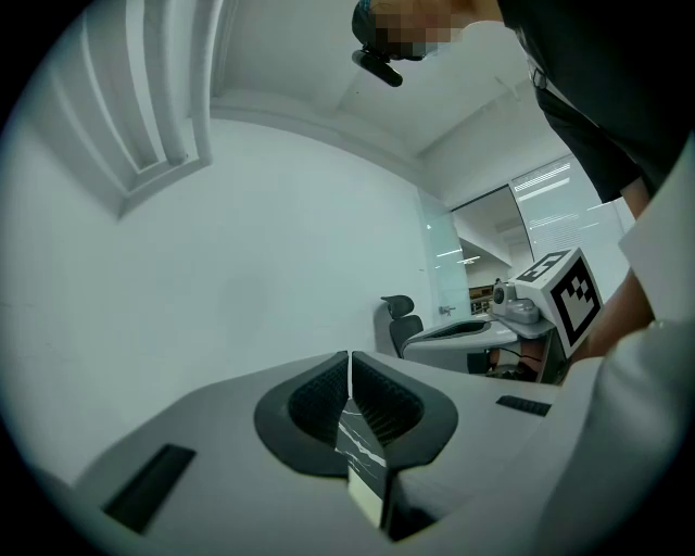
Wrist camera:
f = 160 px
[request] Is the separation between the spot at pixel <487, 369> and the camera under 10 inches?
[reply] yes
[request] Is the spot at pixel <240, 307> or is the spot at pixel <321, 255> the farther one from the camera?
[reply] I think the spot at pixel <321, 255>.
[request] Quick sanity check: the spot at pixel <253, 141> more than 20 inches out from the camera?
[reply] yes
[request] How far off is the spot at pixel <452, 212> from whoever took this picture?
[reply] That's 85.6 inches.
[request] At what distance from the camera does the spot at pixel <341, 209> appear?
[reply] The depth is 47.8 inches.
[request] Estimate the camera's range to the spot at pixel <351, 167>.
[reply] 53.7 inches from the camera.
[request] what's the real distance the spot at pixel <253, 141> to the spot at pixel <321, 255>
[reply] 41.7 inches
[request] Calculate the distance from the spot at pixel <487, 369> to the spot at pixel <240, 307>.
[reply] Just about 37.9 inches.
